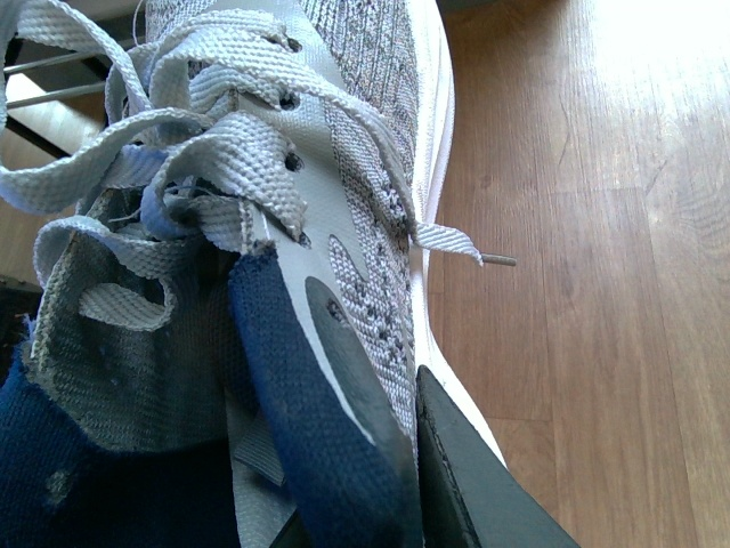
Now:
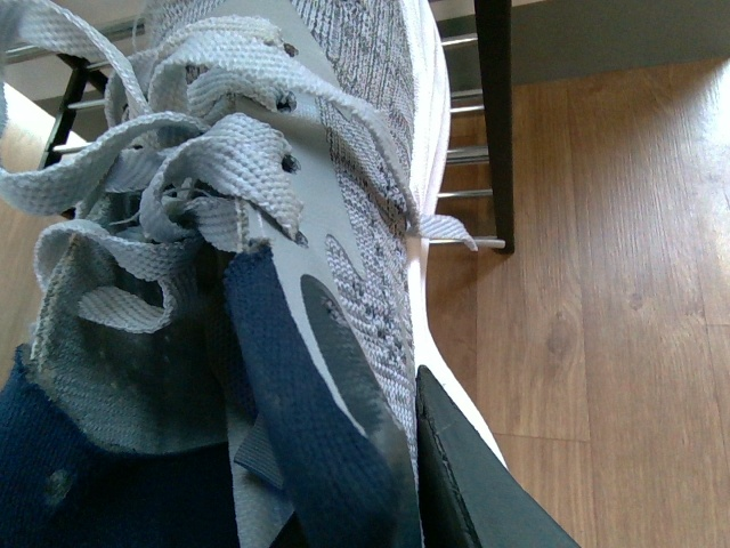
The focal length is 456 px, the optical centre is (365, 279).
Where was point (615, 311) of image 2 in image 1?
[615, 307]
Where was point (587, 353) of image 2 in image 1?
[587, 350]
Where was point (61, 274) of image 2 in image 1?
moved
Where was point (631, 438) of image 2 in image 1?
[631, 438]
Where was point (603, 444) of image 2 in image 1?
[603, 444]
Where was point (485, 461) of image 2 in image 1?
on the gripper
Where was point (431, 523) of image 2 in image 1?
on the gripper
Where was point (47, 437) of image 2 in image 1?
on the gripper
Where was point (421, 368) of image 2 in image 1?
on the gripper
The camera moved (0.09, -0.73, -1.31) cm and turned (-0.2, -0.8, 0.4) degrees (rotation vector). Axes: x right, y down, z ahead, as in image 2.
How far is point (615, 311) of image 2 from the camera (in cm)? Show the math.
Match in image 1: (615, 307)
Lens distortion: small
With the camera's turn undone = (615, 307) rotated by (0.2, 0.8, -0.4) degrees = (623, 304)
Disparity in x = 623 - 615 = 8 px, too small to triangulate
Estimated depth ~ 47.8 cm
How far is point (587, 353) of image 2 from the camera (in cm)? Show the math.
Match in image 1: (587, 350)
Lens distortion: small
With the camera's turn undone = (587, 350) rotated by (0.2, 0.8, -0.4) degrees = (595, 347)
Disparity in x = 595 - 587 = 8 px, too small to triangulate
Estimated depth ~ 47.3 cm
